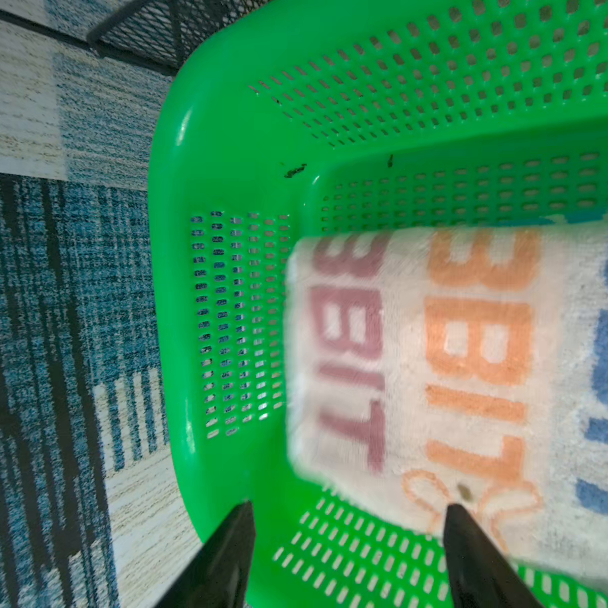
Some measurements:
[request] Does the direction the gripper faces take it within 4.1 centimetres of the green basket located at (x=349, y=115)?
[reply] no
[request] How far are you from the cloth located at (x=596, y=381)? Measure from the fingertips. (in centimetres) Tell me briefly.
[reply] Looks like 10.0 centimetres.
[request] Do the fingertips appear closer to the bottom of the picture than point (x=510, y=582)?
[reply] No.
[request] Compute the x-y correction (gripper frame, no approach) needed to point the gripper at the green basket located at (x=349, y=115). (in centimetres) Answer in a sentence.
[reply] Move the gripper 0.3 centimetres to the right and 8.6 centimetres up.
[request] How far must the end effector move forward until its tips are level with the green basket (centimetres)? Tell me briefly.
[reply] Still 13.4 centimetres.
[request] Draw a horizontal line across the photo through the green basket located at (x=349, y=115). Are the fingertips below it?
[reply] Yes.
